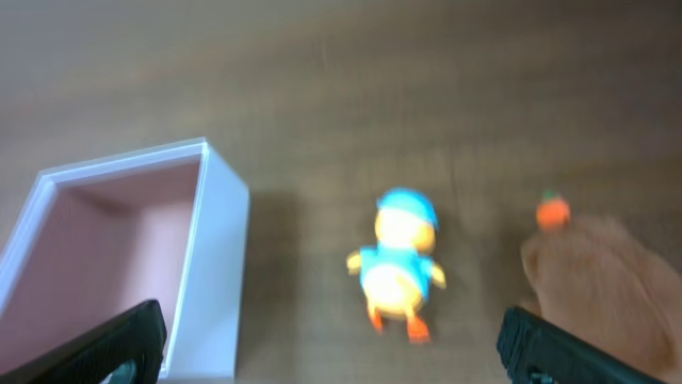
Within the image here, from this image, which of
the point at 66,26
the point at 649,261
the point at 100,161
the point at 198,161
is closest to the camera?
the point at 649,261

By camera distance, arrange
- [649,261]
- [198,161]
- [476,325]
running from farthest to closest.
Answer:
[198,161]
[476,325]
[649,261]

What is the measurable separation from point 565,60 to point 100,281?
571mm

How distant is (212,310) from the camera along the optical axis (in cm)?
28.3

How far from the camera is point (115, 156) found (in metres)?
0.480

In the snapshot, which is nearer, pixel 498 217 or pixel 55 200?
pixel 498 217

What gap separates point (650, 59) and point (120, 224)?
2.029ft

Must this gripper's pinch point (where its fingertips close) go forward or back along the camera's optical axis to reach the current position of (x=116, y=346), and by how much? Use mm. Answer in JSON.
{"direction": "back", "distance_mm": 21}

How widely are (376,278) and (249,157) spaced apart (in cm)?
23.4

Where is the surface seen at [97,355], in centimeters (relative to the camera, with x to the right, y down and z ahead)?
(-4.8, 3.3, 6.8)

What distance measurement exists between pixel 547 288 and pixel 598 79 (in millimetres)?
264

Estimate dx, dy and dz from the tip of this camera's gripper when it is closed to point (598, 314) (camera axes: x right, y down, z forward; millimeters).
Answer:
(149, 36, 101)

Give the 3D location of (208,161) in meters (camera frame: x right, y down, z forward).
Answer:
(-0.117, -0.027, 0.312)

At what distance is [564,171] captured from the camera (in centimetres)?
32.2

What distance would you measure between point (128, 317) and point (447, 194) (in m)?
0.301

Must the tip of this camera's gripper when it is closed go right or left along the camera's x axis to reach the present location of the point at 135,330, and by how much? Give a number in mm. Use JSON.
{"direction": "left", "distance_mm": 47}

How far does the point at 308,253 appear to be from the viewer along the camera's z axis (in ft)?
1.112

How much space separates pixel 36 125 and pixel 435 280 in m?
0.666

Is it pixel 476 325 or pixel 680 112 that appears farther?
pixel 680 112

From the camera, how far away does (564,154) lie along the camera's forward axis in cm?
33.0

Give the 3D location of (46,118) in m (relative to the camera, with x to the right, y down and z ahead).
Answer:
(-0.485, -0.120, 0.569)

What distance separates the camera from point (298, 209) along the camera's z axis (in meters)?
0.366

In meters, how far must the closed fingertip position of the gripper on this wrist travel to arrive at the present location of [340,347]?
0.217

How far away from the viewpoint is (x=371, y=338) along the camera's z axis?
0.943 ft

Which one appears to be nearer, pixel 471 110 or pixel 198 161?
pixel 198 161

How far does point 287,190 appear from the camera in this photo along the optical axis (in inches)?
15.07

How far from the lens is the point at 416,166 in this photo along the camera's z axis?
36.0 centimetres
